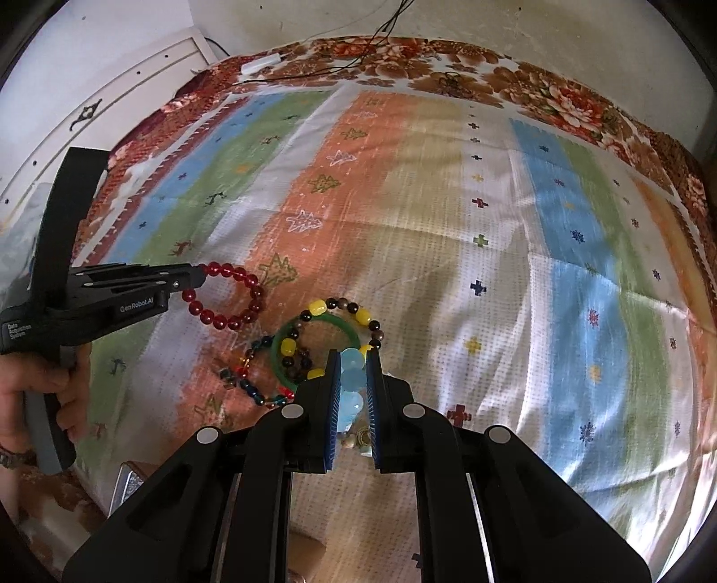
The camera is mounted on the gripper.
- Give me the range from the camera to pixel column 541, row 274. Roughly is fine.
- 9 in
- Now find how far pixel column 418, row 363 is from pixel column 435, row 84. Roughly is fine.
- 26 in
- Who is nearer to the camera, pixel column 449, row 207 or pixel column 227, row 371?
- Pixel column 227, row 371
